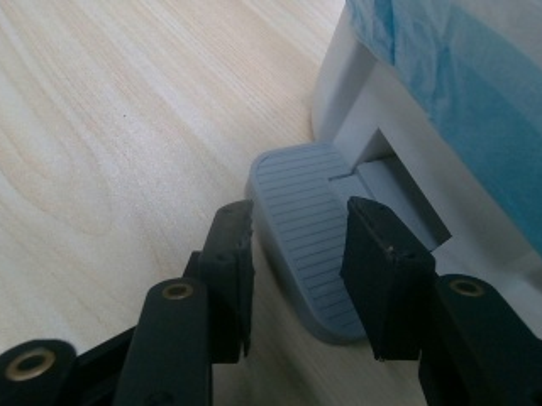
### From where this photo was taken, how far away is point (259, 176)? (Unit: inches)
4.8

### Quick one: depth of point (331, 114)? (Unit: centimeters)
13.5

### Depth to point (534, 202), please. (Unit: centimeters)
6.5

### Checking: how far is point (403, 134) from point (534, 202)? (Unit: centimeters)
5.1

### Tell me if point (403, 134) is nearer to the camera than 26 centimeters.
yes

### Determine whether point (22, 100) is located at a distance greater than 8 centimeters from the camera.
yes

